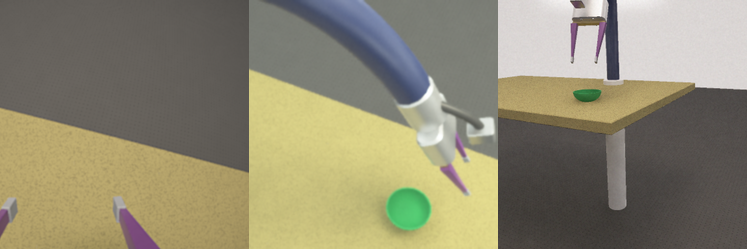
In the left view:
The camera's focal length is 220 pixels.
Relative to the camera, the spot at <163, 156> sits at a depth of 28.4 centimeters.
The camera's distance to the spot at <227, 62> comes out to 131.8 centimeters.
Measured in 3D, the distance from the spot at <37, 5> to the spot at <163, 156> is 140.4 centimeters.
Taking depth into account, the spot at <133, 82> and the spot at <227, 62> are 71.7 centimeters apart.
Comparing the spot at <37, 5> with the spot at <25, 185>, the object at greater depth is the spot at <37, 5>.
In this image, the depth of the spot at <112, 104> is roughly 101.2 centimeters.
